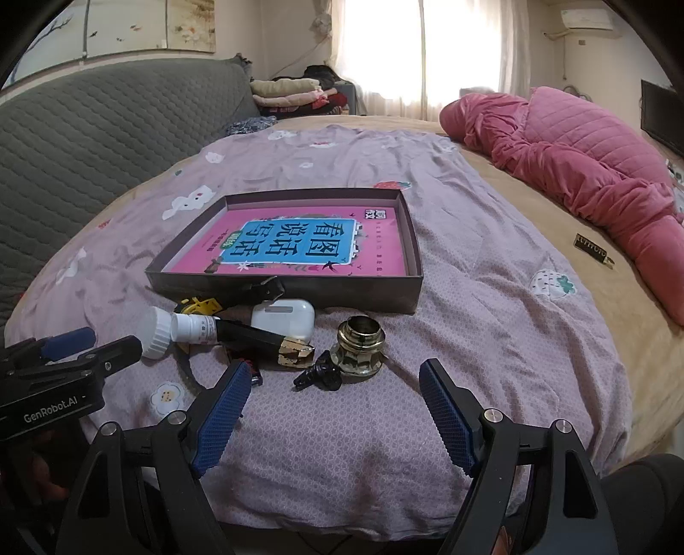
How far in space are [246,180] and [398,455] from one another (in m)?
0.597

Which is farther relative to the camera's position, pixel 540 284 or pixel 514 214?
pixel 514 214

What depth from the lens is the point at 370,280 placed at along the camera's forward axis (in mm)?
218

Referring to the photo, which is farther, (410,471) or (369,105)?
(369,105)

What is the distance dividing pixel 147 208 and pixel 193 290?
1.344 ft

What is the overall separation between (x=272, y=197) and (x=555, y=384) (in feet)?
1.492

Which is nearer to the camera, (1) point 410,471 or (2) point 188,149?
(1) point 410,471

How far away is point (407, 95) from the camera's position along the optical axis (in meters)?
2.095

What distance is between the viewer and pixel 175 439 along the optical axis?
5.9 centimetres

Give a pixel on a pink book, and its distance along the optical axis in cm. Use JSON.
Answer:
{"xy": [299, 248], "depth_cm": 31.3}

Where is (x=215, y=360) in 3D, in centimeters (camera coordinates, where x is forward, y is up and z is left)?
(20.8, -6.0, 10.7)

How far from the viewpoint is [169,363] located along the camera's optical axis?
0.200 m

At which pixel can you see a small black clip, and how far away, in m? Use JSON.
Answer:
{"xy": [319, 377], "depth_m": 0.192}

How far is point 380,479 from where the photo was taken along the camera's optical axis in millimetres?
139

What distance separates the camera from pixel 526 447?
5.7cm

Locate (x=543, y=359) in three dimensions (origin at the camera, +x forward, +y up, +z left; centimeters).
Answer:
(18.5, -6.2, -19.1)

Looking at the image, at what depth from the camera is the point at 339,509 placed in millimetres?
131

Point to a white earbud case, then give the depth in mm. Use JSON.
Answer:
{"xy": [283, 321], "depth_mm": 223}

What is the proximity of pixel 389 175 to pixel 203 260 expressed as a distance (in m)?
0.412

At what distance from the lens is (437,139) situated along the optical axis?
2.580 feet

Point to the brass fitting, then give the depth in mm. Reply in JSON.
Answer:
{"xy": [358, 345], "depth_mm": 186}
